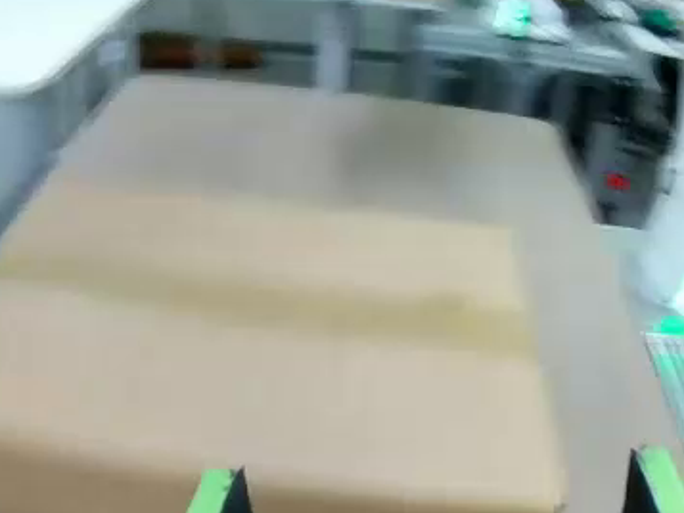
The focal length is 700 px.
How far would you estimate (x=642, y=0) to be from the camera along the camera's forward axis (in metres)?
1.996

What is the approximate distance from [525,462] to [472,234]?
7.75 inches

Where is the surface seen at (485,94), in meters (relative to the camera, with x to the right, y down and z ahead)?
(0.483, -0.551, 2.281)

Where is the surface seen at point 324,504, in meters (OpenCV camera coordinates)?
(-0.009, 0.117, 0.314)

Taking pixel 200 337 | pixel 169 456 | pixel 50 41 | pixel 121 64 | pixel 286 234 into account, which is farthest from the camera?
pixel 121 64

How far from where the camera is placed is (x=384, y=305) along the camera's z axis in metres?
0.411

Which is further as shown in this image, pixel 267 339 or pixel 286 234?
pixel 286 234

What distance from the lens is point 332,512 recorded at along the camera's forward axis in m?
0.318

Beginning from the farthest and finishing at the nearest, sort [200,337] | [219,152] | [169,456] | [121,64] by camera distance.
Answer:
[121,64]
[219,152]
[200,337]
[169,456]

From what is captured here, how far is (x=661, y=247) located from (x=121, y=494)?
2.333ft

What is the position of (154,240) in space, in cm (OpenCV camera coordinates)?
(-12.2, -1.1, 44.2)

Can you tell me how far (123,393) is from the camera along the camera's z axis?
13.22 inches

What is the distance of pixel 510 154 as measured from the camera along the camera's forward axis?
819mm

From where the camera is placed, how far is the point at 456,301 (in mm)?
420

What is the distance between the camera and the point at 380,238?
46.9cm

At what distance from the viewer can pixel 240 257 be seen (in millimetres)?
435

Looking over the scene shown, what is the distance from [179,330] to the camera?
0.377m

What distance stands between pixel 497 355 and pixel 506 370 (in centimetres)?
1.3

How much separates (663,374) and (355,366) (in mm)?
510

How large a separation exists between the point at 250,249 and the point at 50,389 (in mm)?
161

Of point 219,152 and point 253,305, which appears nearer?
point 253,305

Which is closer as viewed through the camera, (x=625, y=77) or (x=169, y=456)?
(x=169, y=456)

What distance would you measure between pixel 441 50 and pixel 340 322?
1.444 meters
